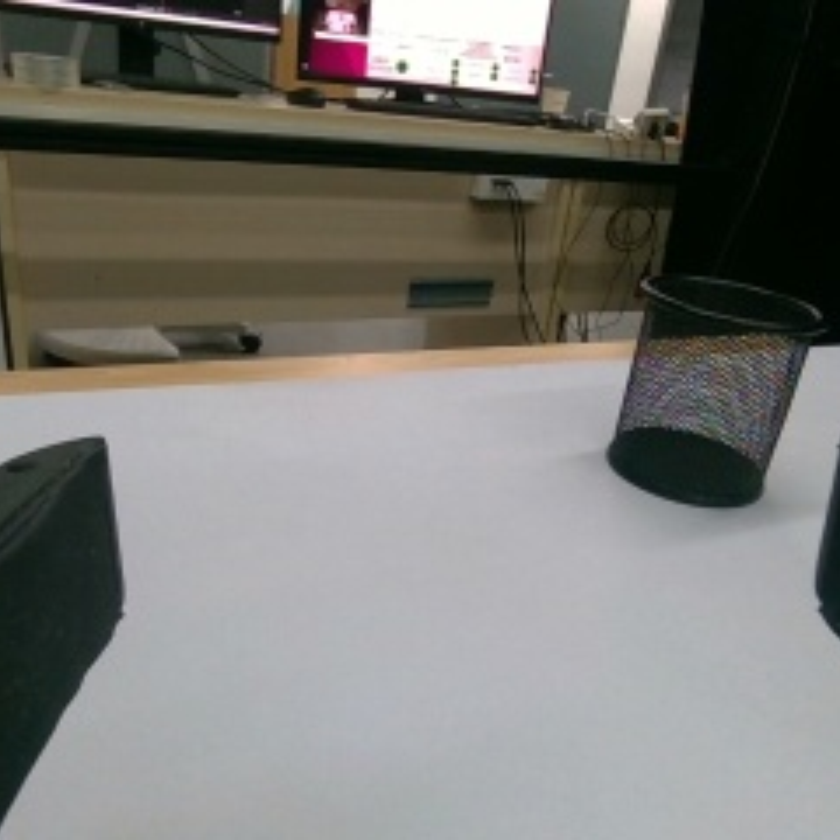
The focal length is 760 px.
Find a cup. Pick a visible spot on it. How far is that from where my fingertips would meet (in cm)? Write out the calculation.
Where the fingertips would meet: pixel (454, 469), depth ≈ 11.4 cm
Cup: pixel (726, 341), depth ≈ 34.9 cm
Ahead = object depth − fingertip depth = 34.9 − 11.4 = 23.5 cm
Right of the fingertips ≈ 14.5 cm
Down from the fingertips ≈ -4.4 cm
Straight-line distance = √(ahead² + right² + down²) = √(23.5² + 14.5² + (-4.4)²) = 28.0 cm
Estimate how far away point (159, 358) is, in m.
1.971
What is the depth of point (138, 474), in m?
0.358
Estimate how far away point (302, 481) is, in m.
0.367
